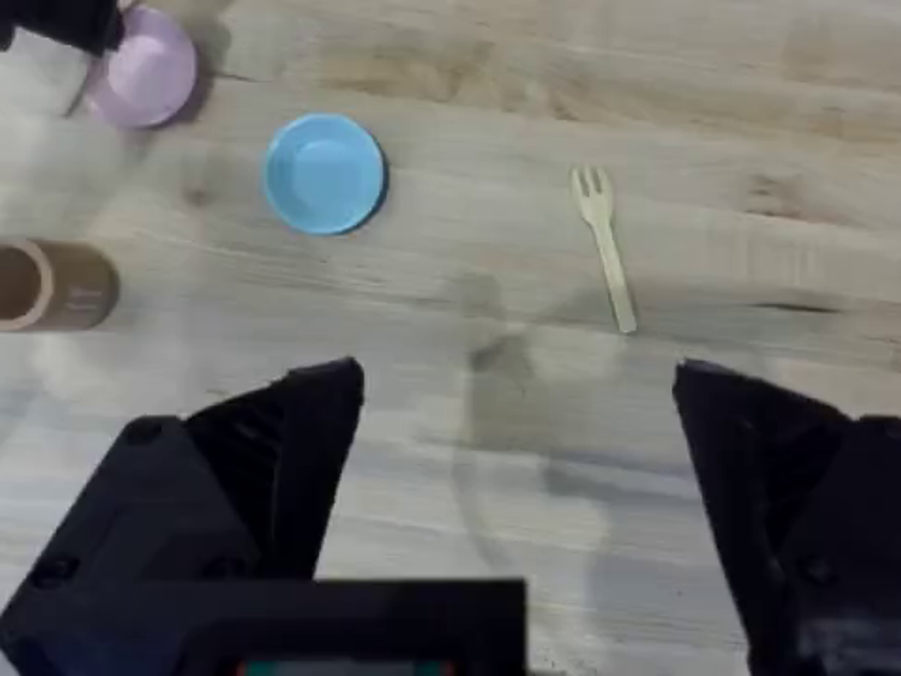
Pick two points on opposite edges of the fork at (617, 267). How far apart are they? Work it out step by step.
True size ≈ 10.9 cm
Edge pixels: (584, 167), (636, 322)
Apparent size = √((636 − 584)² + (322 − 167)²) = 163 px
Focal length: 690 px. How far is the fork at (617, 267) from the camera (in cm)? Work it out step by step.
Depth = focal length × true size ÷ apparent size = 690 × 10.9 ÷ 163 = 46.1 cm
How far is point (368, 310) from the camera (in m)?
0.462
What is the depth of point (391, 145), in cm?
46.1
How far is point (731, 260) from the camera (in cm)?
46.2
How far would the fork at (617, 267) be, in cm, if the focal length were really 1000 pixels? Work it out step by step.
Depth = focal length × true size ÷ apparent size = 1000 × 10.9 ÷ 163 = 66.9 cm
